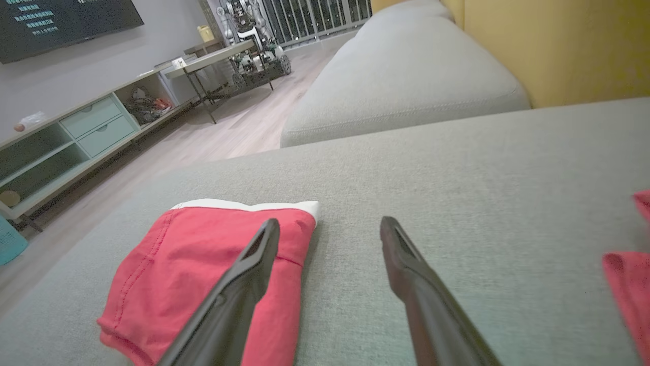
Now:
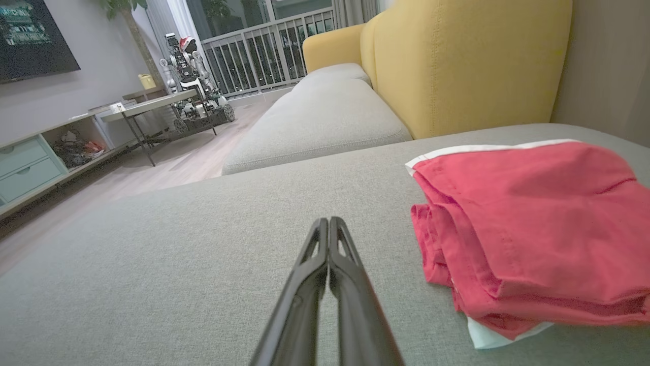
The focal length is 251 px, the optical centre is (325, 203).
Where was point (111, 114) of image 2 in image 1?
[174, 70]
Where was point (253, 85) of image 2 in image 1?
[310, 32]
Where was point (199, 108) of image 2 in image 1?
[256, 60]
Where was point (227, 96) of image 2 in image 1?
[284, 46]
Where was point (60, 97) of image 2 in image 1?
[128, 54]
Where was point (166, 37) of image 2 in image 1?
out of view
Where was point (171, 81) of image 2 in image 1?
[229, 32]
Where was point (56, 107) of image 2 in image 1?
[125, 64]
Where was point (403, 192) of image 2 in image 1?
[576, 213]
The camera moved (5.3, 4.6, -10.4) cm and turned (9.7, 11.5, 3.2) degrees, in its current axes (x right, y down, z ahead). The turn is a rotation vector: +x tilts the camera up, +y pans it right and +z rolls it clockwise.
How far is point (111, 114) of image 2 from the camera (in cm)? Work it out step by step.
Match in image 1: (174, 70)
Lens distortion: small
Without the rotation = (174, 70) rotated by (-9.7, -11.5, -3.2) degrees = (103, 115)
Disparity in x = 103 − 111 = -8 px, too small to triangulate
Depth by eye ≈ 195.3 cm
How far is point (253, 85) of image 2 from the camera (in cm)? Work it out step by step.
Match in image 1: (310, 32)
Lens distortion: small
Without the rotation = (310, 32) rotated by (-9.7, -11.5, -3.2) degrees = (254, 86)
Disparity in x = 254 − 253 = 1 px, too small to triangulate
Depth by eye ≈ 404.9 cm
